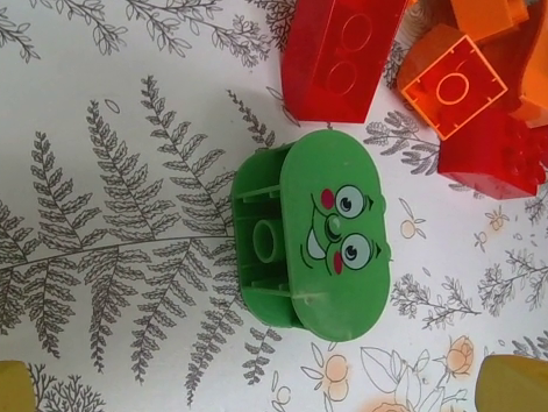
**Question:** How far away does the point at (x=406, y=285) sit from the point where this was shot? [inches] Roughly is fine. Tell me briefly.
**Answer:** The distance between the lens and the point at (x=406, y=285) is 8 in.

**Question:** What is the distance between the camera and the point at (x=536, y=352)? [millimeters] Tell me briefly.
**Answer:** Measured from the camera, the point at (x=536, y=352) is 242 mm away.

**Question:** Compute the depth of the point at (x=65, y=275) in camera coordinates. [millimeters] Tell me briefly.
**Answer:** The z-distance from the camera to the point at (x=65, y=275) is 123 mm.

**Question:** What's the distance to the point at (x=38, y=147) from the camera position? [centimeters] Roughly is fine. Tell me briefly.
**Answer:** The point at (x=38, y=147) has a depth from the camera of 12 cm.

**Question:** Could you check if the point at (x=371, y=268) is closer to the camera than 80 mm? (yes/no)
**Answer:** No

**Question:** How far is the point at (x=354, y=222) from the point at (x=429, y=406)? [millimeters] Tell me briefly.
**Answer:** Taking depth into account, the point at (x=354, y=222) and the point at (x=429, y=406) are 107 mm apart.

